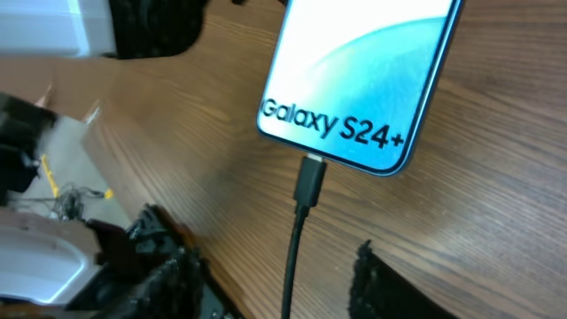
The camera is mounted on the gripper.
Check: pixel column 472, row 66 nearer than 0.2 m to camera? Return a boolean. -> false
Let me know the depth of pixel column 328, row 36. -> 0.123 m
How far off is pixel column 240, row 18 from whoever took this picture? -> 0.552 m
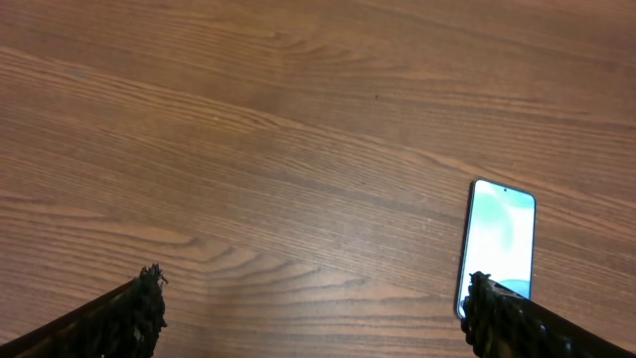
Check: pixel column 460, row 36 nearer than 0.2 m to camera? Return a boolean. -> false
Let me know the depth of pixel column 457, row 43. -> 0.456 m
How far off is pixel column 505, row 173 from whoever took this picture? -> 0.392 m
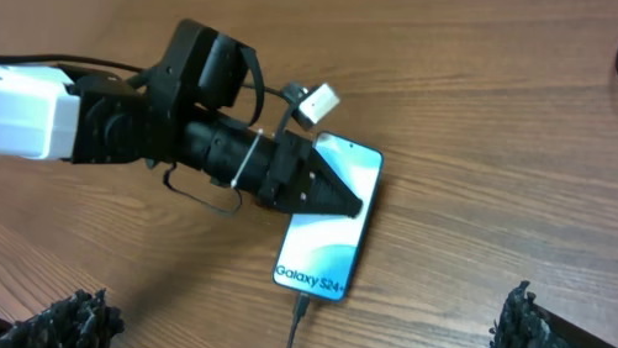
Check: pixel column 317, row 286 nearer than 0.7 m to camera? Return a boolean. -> true
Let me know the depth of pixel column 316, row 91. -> 0.386 m
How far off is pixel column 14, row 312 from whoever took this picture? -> 0.580 m
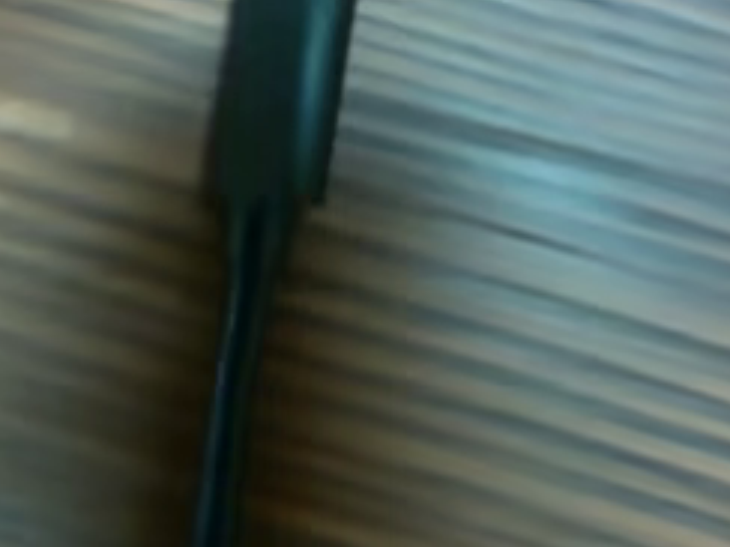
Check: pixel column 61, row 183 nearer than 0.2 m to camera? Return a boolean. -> true
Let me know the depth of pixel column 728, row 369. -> 0.097 m
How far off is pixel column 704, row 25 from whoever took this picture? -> 0.097 m
